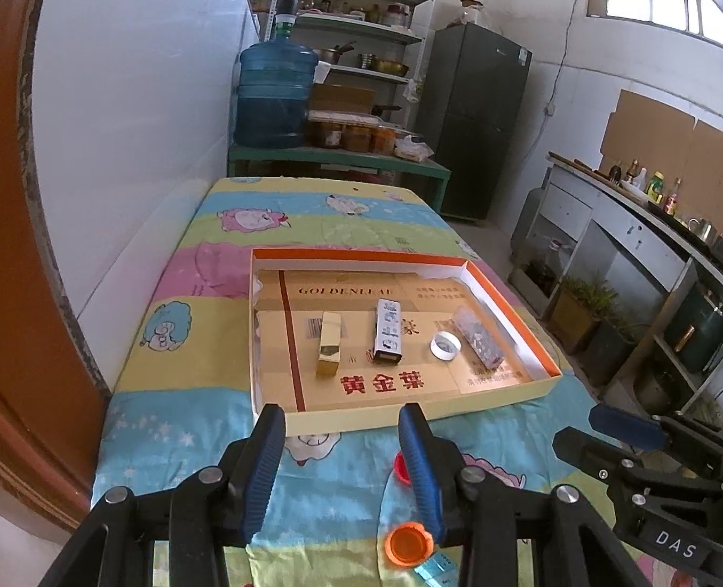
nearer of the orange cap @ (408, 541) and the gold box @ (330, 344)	orange cap
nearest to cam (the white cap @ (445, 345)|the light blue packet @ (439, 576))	light blue packet
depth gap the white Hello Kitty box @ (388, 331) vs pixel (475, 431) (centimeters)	6
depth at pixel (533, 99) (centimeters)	186
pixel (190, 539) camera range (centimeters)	5
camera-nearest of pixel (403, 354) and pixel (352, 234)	pixel (403, 354)
